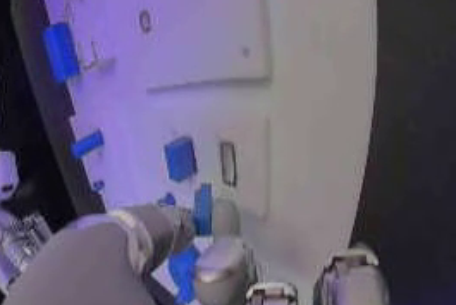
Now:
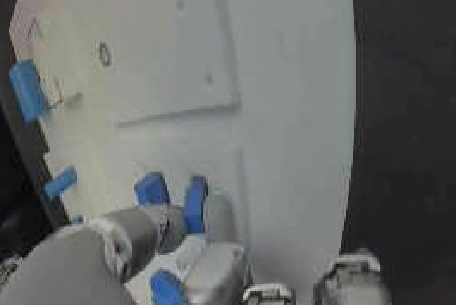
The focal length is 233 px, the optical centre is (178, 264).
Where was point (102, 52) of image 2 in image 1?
[143, 19]
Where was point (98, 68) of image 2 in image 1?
[138, 33]
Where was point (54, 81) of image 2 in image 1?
[90, 44]
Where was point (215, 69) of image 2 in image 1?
[251, 45]
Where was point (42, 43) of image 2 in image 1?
[81, 6]
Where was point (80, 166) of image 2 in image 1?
[106, 129]
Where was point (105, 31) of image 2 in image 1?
[149, 0]
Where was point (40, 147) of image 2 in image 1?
[66, 109]
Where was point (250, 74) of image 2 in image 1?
[282, 54]
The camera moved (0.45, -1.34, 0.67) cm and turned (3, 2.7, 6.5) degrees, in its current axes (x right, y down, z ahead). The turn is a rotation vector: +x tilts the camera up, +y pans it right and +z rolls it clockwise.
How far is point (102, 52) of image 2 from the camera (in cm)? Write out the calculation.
Match in image 1: (143, 19)
Lens distortion: too large to triangulate
Depth by eye ≈ 12.5 cm
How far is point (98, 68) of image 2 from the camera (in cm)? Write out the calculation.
Match in image 1: (138, 33)
Lens distortion: too large to triangulate
Depth by eye ≈ 13.6 cm
